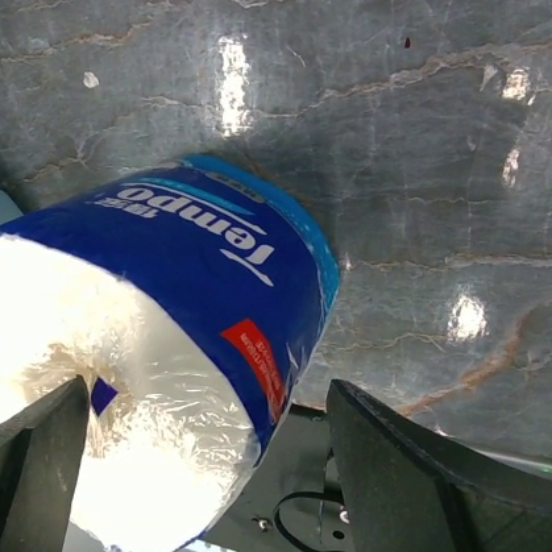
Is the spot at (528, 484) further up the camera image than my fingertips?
no
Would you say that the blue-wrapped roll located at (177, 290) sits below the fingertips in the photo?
no
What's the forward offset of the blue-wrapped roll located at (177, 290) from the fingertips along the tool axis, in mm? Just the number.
7
